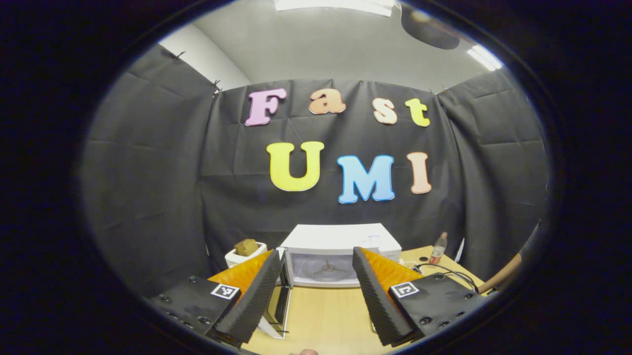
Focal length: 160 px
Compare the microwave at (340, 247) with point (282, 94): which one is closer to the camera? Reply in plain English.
Between the microwave at (340, 247) and point (282, 94), the lens is nearest to the microwave at (340, 247).
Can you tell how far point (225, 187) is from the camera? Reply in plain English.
The distance from the camera to point (225, 187) comes out to 89.4 cm.
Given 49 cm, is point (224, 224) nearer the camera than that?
no
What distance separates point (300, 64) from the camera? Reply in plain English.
Point (300, 64) appears at a camera distance of 200.0 cm.
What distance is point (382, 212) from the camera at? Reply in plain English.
Seen from the camera, point (382, 212) lies at a depth of 92.4 cm.
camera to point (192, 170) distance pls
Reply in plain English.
The camera is separated from point (192, 170) by 80.9 cm.
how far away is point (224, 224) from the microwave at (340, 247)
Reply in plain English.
The segment joining the microwave at (340, 247) and point (224, 224) has a length of 77.7 cm.
